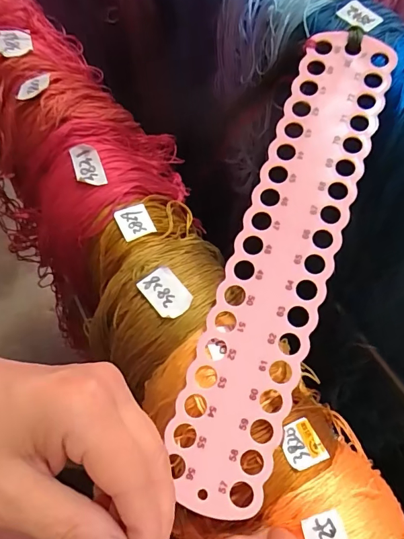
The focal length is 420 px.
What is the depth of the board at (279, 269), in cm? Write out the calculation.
Edges: (348, 32), (195, 511)
True size ≈ 28.8 cm
Size in the image = sqrt((348 - 195)^2 + (511 - 32)^2) = 503 px
Distance = focal length * true size / size in the image = 420 * 28.8 / 503 = 24.0 cm
